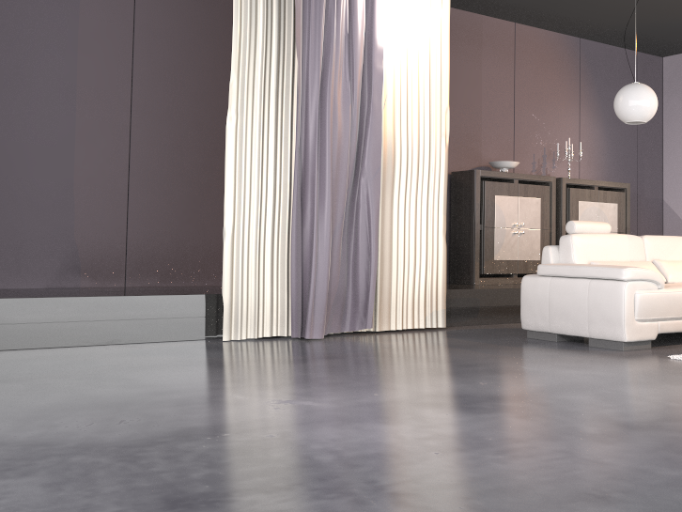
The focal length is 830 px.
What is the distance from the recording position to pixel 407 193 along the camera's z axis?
6.33 meters

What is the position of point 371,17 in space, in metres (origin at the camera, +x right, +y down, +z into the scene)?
(0.22, -1.73, 5.94)

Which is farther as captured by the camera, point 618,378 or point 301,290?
point 301,290

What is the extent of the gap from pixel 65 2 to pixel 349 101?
2211 mm

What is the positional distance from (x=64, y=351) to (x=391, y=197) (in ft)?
8.38

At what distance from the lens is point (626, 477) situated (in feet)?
7.63

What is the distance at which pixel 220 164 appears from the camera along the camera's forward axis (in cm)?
673

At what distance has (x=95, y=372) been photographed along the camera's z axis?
13.6ft

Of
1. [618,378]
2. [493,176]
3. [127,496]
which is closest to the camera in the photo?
[127,496]

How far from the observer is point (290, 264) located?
5.67 meters

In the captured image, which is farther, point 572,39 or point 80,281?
point 572,39

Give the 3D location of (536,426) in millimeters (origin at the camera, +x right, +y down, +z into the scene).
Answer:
(699, 609, 2978)

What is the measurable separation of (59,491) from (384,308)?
13.7 ft

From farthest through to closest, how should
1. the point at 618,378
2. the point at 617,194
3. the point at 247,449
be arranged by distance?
the point at 617,194 > the point at 618,378 > the point at 247,449

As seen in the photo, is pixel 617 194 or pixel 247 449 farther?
pixel 617 194

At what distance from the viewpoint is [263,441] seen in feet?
8.99

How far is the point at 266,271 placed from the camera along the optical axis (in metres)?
5.69

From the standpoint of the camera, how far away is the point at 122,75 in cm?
629

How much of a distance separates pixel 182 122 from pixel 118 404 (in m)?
3.62

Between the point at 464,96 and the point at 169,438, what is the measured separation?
603 cm

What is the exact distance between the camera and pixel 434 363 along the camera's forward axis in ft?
15.1

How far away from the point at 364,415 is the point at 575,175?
6.50m

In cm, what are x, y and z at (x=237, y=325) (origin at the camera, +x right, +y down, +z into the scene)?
(-68, 45, 557)
